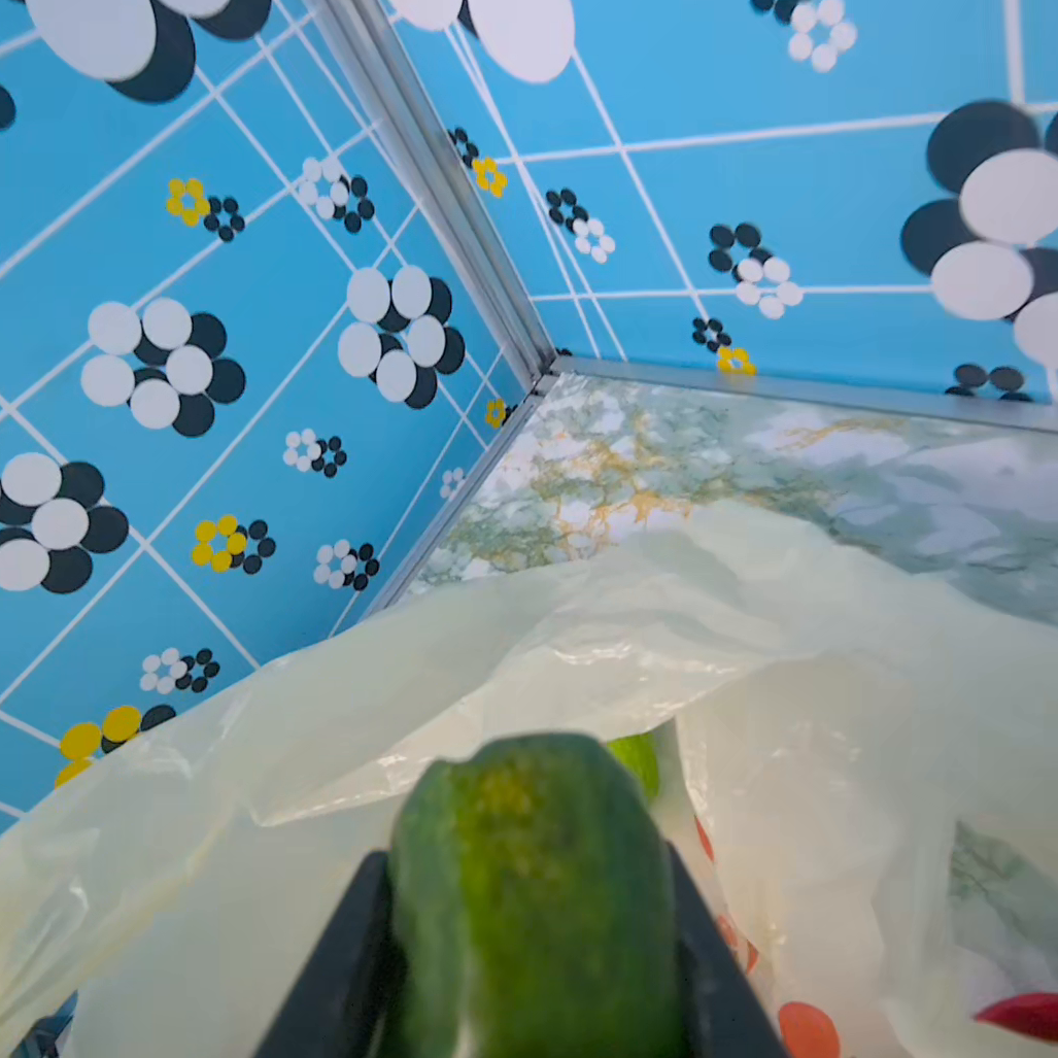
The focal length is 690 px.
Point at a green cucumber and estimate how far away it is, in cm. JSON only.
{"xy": [536, 1012], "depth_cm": 6.5}
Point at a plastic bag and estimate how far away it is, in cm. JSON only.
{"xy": [82, 900], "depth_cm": 17.6}
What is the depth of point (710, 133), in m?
0.480
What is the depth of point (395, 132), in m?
0.620
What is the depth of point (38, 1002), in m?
0.162
